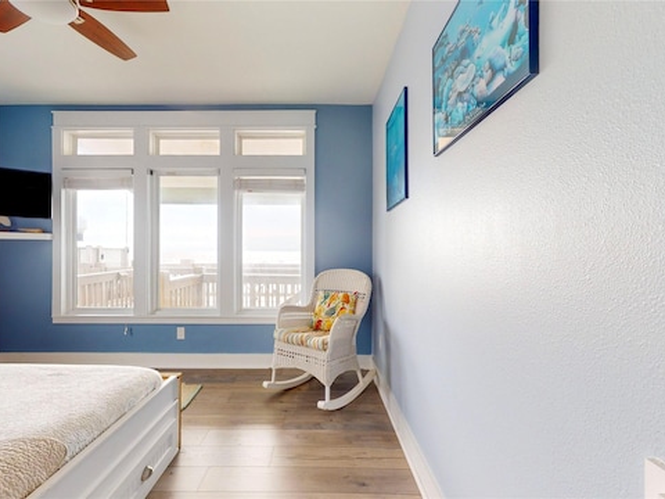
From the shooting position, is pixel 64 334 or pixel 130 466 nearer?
pixel 130 466

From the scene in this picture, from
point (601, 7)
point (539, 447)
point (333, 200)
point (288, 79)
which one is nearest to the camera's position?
point (601, 7)

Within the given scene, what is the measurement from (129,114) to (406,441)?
142 inches

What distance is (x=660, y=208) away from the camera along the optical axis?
0.53 meters

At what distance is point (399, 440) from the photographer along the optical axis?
215 cm

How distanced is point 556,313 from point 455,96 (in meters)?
0.82

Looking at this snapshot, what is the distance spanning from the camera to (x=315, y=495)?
1.68 metres

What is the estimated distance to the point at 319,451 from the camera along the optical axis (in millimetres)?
2029

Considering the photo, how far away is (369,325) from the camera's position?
11.4ft

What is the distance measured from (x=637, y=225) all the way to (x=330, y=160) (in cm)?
308

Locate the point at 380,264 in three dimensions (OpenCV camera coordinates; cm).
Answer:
(39, 12, 301)

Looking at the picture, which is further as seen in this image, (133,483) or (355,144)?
(355,144)

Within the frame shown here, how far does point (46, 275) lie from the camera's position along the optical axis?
339 cm

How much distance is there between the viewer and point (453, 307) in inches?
52.1

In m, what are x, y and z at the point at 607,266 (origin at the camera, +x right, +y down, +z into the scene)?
(0.46, 0.03, 0.62)

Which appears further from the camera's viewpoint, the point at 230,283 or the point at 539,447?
the point at 230,283

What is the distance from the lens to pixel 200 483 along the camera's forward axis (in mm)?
1746

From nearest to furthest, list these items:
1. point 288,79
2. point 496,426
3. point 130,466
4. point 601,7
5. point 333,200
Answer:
point 601,7
point 496,426
point 130,466
point 288,79
point 333,200

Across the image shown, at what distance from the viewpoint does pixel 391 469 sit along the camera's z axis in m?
1.88

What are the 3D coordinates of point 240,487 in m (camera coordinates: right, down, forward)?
(-0.45, 1.15, 1.73)

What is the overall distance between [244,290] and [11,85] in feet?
8.75

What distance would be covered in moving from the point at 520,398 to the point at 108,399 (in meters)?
1.47

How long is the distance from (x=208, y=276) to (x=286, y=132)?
5.33ft
